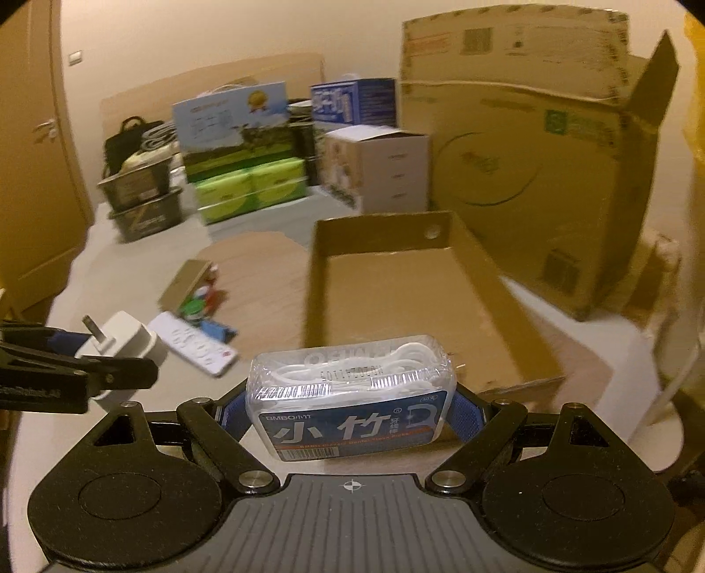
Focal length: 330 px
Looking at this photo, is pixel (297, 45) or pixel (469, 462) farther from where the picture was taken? pixel (297, 45)
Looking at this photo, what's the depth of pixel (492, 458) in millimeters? 62
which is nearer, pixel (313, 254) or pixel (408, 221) pixel (313, 254)
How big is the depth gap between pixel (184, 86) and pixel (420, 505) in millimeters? 1249
